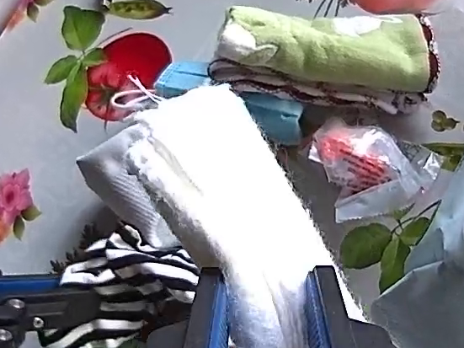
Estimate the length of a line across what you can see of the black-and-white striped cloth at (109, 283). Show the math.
Real size: about 5.3 cm
Endpoints: (91, 242), (134, 338)
Size in pixels = sqrt((134 - 91)^2 + (338 - 242)^2) = 105 px
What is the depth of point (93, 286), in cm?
23.6
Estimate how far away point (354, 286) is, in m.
0.25
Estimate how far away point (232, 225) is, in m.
0.12
